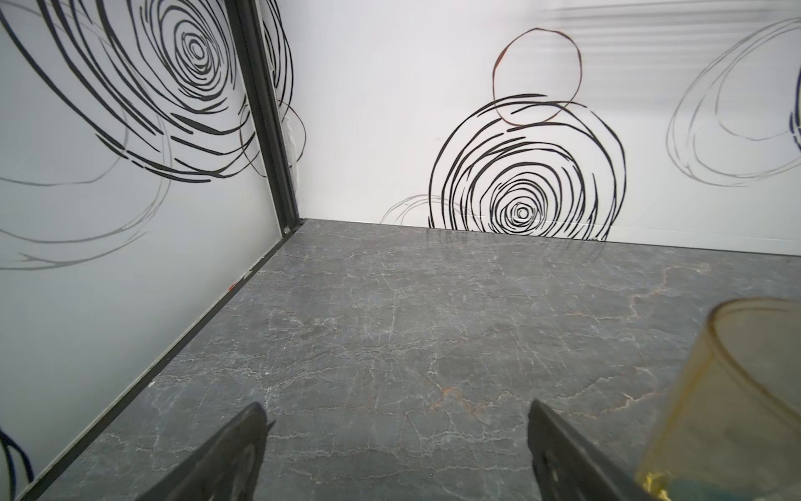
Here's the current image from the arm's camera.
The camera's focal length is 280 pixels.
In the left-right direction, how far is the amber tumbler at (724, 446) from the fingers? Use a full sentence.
The left-right offset of the amber tumbler at (724, 446) with respect to the end effector is 11.3 cm to the right.

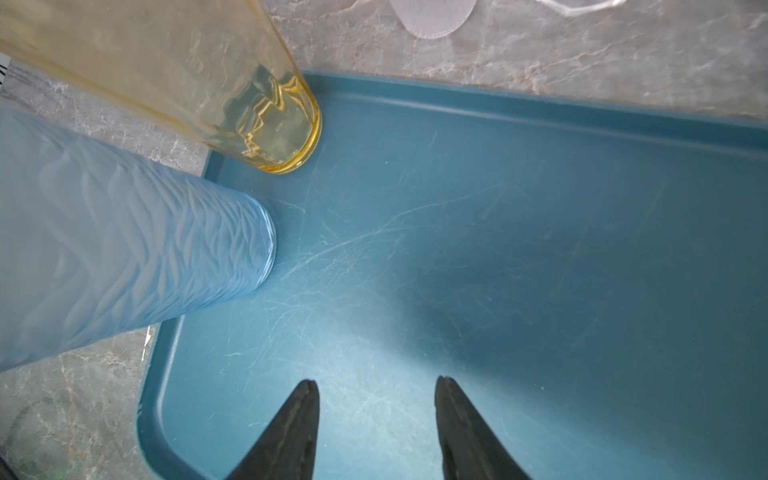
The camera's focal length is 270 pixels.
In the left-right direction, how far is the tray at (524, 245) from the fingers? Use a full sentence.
The left-right offset of the tray at (524, 245) with respect to the end effector is 7.9 cm to the right.

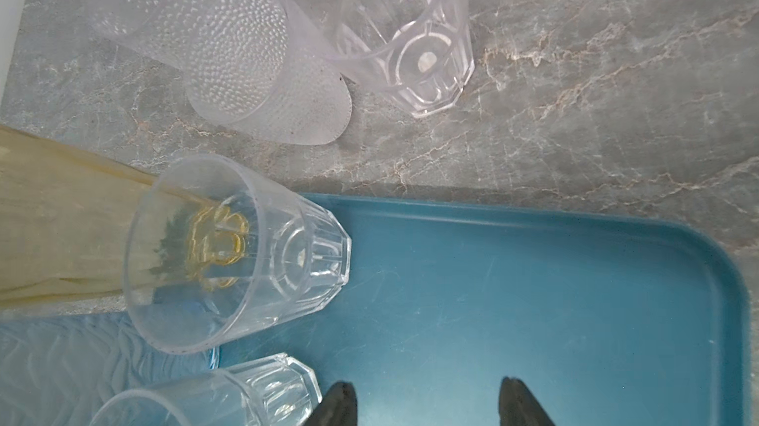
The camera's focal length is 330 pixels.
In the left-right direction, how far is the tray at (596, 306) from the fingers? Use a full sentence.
The left-right offset of the tray at (596, 306) with respect to the end effector is 9.2 cm to the right.

